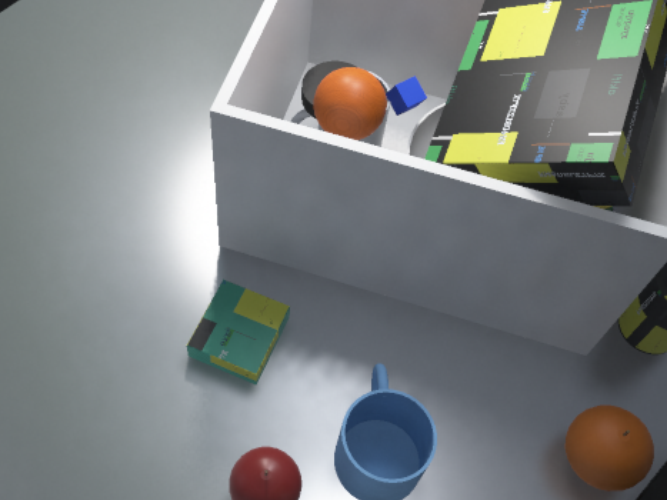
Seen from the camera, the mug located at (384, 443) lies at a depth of 77 centimeters.
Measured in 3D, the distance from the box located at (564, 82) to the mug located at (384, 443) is 36 centimeters.
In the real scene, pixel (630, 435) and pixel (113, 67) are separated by 71 centimeters, point to point.
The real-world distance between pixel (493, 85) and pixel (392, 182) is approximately 13 centimeters.
